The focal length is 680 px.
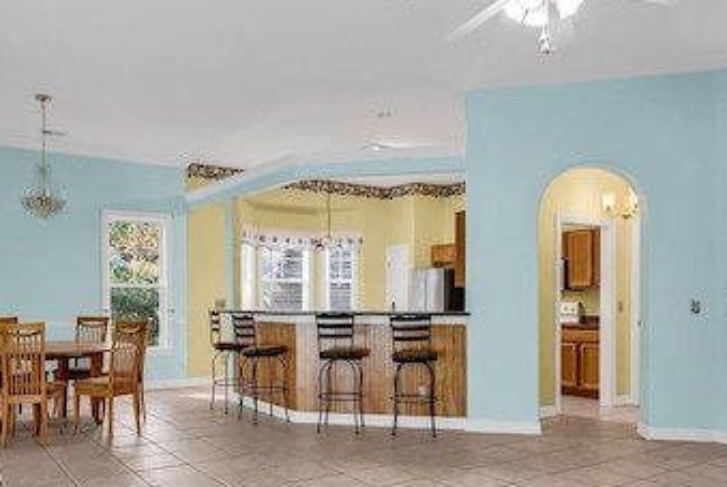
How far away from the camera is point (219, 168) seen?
351 inches

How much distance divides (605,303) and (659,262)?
1.84 meters

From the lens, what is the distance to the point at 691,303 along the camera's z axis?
18.2 feet

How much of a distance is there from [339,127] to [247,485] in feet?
13.8

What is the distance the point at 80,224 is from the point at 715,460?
22.3 ft

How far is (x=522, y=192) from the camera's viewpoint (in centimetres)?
581

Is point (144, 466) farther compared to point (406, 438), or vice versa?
point (406, 438)

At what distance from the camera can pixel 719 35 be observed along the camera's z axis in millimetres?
4925

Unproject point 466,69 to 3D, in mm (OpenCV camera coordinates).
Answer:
(776, -1326, 5461)

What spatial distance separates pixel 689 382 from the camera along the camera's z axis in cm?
551

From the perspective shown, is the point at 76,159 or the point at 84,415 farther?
the point at 76,159

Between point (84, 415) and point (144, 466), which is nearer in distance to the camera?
point (144, 466)

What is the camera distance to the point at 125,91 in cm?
583

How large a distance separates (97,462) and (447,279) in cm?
565

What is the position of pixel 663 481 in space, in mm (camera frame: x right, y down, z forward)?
(1866, 1498, 4283)

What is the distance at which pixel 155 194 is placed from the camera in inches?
333

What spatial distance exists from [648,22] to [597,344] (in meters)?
4.05

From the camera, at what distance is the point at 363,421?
237 inches

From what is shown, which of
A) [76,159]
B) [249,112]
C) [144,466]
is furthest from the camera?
[76,159]

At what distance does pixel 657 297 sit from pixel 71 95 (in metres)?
5.23

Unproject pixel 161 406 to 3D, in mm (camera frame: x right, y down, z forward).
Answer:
(-2135, 1722, 6894)

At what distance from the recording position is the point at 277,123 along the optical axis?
6.97 metres

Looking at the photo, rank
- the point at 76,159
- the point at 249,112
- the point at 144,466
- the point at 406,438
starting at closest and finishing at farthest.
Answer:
the point at 144,466
the point at 406,438
the point at 249,112
the point at 76,159
